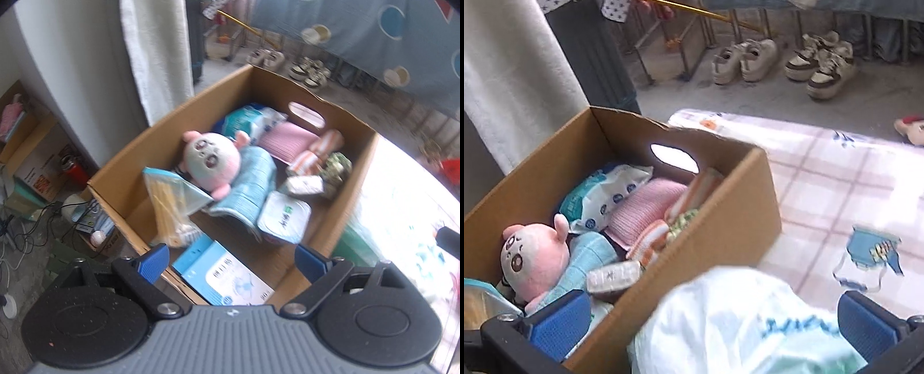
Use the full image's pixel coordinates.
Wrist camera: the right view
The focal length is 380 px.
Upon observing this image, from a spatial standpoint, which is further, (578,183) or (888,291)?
(578,183)

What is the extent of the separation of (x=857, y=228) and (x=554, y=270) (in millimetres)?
355

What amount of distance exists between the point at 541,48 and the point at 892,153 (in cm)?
82.0

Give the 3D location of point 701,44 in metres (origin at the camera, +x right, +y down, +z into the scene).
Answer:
(0.034, -0.684, 1.775)

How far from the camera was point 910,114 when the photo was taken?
3.809ft

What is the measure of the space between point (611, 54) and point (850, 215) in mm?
1116

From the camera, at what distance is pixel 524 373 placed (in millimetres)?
65

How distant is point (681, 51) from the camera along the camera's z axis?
167.9 cm

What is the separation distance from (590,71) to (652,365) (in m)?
1.179

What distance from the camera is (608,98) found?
4.417ft

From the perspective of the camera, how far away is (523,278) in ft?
1.345

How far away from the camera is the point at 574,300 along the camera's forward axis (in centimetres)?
11.5

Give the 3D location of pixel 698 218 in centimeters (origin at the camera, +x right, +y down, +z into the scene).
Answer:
(0.4, 2.5, 31.1)

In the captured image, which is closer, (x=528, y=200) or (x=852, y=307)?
(x=852, y=307)

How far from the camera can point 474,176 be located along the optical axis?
85.2cm

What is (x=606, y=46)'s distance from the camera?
1273 mm

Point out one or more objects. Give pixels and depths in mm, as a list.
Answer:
- white plastic bag (728, 339): 227 mm

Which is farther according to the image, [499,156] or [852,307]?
[499,156]
